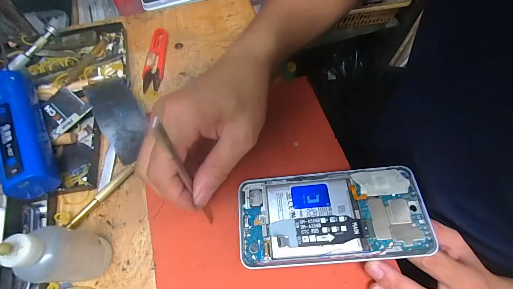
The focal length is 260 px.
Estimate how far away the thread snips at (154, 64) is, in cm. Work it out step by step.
Edges: (163, 28), (154, 91)
Real size across the view ≈ 8.2 cm
Apparent size = sqrt((163 - 154)^2 + (91 - 28)^2) = 64 px
Distance = focal length * real size / apparent size = 260 * 8.2 / 64 = 33.3 cm
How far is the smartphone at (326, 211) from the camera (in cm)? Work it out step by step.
Edges: (238, 227), (427, 210)
Real size across the view ≈ 16.8 cm
Apparent size = sqrt((427 - 238)^2 + (227 - 210)^2) = 190 px
Distance = focal length * real size / apparent size = 260 * 16.8 / 190 = 23.0 cm
